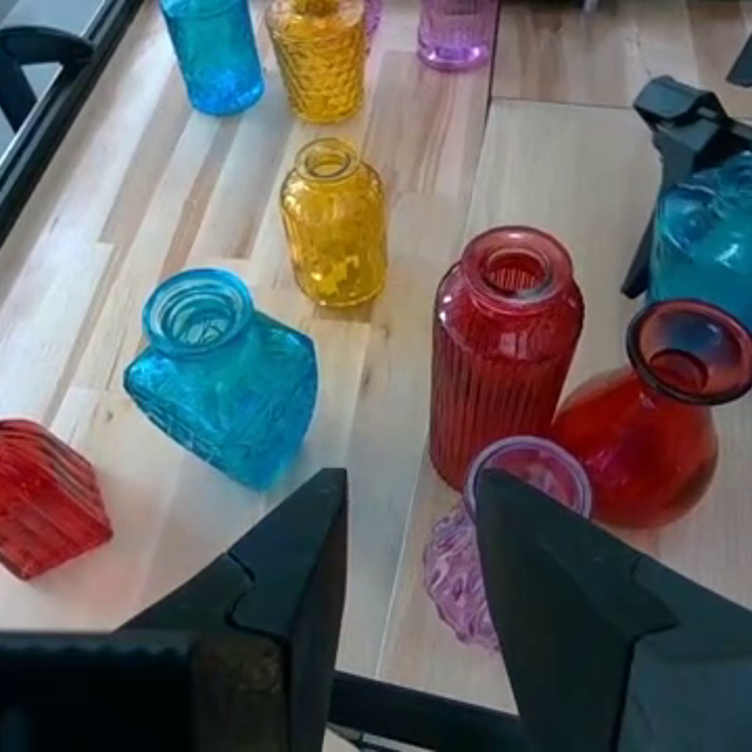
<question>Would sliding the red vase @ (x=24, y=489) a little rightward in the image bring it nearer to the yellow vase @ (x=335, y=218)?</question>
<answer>Yes</answer>
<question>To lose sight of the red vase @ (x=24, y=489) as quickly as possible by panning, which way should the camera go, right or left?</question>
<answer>Right</answer>
